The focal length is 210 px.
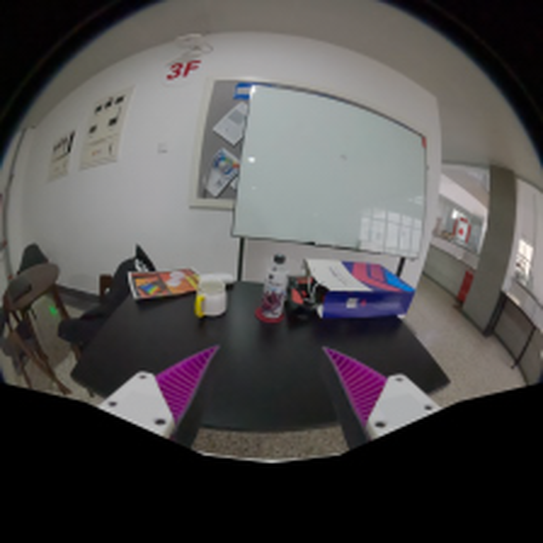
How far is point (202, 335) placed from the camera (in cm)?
51.0

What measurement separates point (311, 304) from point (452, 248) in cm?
449.1

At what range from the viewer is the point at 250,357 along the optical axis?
1.533 feet

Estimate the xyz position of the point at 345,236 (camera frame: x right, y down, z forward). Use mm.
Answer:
(400, -188, 1099)

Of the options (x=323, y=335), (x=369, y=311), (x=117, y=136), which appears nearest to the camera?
(x=323, y=335)

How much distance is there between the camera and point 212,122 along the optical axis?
45.47 inches

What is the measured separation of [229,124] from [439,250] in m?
4.731

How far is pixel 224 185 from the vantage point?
1.344m

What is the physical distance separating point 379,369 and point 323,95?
4.336 feet

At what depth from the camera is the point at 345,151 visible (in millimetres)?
971

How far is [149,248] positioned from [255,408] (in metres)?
1.541

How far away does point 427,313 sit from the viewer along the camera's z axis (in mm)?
2380

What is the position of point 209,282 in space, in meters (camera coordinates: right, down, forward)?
(-0.188, 0.035, 0.625)

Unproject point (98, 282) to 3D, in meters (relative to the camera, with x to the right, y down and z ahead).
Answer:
(-1.695, 0.114, 1.534)

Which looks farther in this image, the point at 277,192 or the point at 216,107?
the point at 216,107

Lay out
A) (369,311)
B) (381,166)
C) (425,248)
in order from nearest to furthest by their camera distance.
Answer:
(369,311)
(381,166)
(425,248)

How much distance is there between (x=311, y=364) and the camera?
46.5 centimetres

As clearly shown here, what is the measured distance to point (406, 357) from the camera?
0.491 metres

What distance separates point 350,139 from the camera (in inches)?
37.45

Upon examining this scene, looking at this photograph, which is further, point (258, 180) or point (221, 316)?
point (258, 180)

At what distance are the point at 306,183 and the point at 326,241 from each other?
0.323 m

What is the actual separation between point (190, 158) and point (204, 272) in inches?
34.16

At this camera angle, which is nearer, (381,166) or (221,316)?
(221,316)
